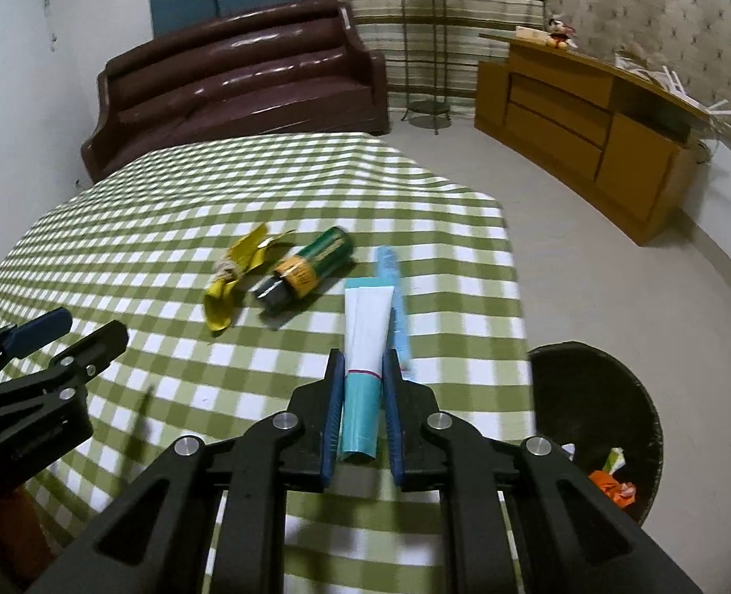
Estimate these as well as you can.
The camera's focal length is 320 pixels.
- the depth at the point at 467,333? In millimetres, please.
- 167 mm.
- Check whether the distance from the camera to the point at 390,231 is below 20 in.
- Yes.
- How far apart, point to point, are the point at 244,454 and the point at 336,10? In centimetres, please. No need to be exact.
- 254 cm.
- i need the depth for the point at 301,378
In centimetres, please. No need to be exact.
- 16 cm.
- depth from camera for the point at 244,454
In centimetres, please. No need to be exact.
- 7 cm.
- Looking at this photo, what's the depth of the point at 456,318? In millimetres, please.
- 174 mm.
